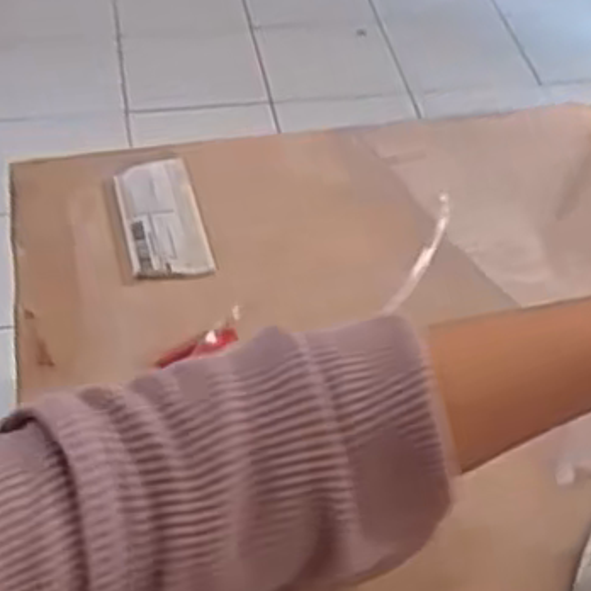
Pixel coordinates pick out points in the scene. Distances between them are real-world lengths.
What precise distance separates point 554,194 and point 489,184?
0.117ft

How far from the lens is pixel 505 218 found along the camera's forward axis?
563mm

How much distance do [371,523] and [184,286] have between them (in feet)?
0.73

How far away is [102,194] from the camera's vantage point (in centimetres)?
57.1

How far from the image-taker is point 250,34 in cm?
239.7

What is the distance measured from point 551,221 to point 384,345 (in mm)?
268

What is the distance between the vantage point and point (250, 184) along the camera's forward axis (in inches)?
23.16

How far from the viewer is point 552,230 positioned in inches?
22.07

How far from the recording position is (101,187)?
0.57 metres

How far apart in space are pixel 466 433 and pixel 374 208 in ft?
0.78

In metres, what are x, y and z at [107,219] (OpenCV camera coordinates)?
(-0.095, -0.038, 0.551)

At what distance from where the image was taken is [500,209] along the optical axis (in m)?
0.56

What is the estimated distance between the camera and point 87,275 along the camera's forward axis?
0.53m

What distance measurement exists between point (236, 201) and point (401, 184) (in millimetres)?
90

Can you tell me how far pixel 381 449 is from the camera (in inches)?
12.55

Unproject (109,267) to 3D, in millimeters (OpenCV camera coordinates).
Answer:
(-92, -13, 532)

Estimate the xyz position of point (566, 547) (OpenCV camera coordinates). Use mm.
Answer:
(106, 99, 404)
